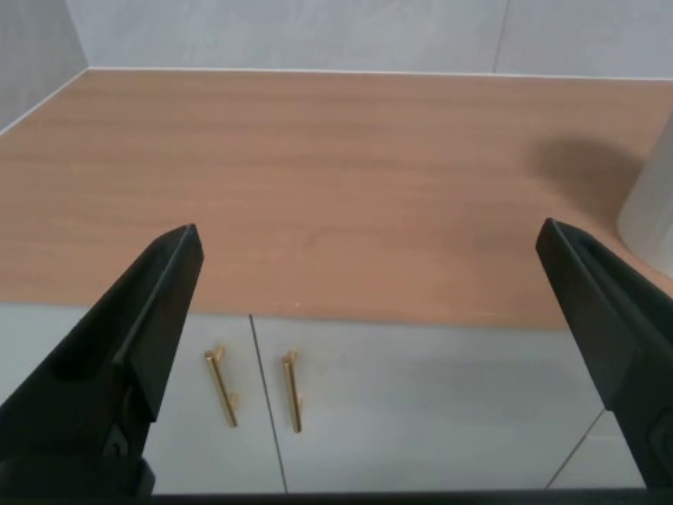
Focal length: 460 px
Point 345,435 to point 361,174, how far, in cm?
About 35.0cm.

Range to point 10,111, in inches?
About 27.7in.

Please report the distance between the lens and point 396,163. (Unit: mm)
About 611mm.

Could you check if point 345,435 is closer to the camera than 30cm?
No.

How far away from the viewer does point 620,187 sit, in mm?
About 569mm.

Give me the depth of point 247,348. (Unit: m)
About 0.487m.

